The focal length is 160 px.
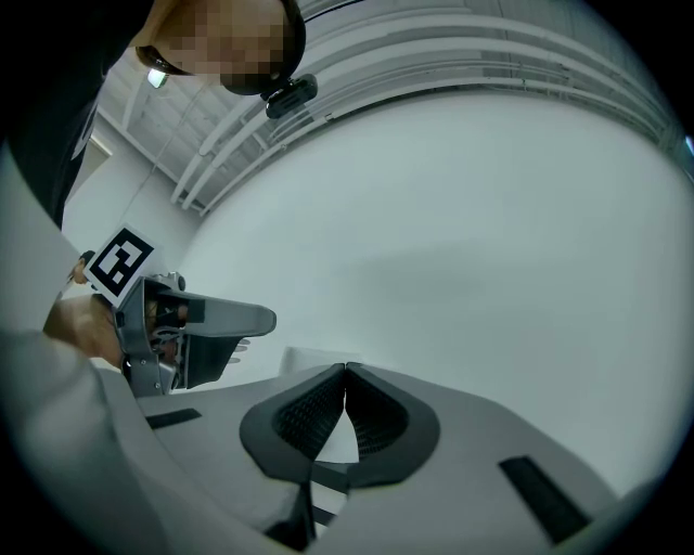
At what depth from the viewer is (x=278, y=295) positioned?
0.324 meters

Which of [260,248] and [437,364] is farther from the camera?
[260,248]

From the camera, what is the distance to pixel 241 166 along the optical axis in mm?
1208

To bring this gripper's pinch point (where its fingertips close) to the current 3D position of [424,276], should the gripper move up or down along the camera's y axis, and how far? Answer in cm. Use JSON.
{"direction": "up", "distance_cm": 5.3}

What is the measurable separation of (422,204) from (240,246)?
1.975 feet

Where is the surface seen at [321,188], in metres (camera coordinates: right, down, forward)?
(-0.082, -0.276, 0.466)

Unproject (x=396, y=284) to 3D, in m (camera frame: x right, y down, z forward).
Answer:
(0.069, 0.011, 0.228)

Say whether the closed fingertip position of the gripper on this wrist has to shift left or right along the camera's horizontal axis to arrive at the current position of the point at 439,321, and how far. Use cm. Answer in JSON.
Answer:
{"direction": "right", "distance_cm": 11.9}

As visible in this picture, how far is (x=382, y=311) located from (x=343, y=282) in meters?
0.084

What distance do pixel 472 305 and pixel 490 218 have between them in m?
0.153

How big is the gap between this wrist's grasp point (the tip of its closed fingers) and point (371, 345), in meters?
0.111

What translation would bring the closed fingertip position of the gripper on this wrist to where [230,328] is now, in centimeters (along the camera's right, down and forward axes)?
(-9.1, -1.0, 1.0)

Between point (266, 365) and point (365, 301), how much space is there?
8.51 inches

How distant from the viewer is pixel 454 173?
0.277m

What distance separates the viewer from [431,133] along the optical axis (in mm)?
395

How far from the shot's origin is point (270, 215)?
0.540 metres

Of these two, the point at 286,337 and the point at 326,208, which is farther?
the point at 326,208

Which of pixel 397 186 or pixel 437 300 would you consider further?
pixel 397 186

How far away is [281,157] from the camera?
1039mm

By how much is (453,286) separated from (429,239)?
0.086m

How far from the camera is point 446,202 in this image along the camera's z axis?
0.255 meters

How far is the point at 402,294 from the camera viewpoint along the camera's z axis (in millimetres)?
218

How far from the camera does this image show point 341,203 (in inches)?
14.96

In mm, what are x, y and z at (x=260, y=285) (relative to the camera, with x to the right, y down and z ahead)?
(-210, 21, 367)

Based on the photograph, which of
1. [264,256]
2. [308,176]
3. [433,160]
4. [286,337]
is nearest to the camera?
[286,337]

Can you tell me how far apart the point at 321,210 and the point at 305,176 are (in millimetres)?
312

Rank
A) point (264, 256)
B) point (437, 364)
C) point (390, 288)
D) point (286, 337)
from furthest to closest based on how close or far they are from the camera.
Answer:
point (264, 256) → point (286, 337) → point (390, 288) → point (437, 364)
